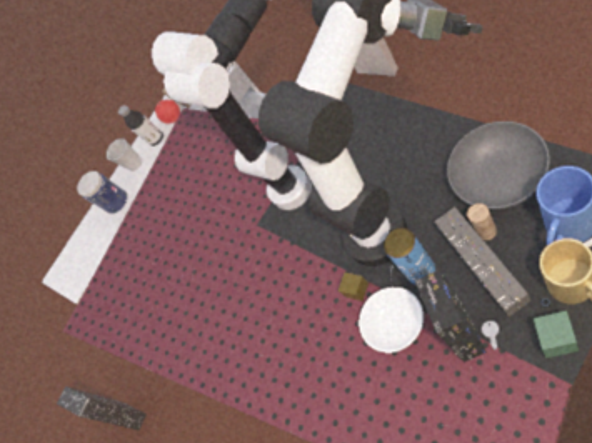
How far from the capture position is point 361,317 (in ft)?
3.49

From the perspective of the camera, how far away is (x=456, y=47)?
237.9cm

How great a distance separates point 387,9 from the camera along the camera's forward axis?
3.298 feet

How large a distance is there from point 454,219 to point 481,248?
0.249 feet

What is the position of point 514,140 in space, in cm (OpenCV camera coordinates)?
(39.6, -14.7, 109.0)

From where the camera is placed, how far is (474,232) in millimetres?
1029

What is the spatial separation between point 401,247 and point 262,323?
35.1 cm

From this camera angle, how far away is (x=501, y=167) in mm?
1095

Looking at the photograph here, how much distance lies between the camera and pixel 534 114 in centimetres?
209.6

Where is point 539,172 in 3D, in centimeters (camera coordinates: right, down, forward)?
(42.3, -8.6, 104.1)

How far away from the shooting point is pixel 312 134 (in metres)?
0.82

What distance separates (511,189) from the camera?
106.8 cm

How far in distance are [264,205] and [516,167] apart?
52.0 centimetres

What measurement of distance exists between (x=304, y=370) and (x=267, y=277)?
0.21 metres
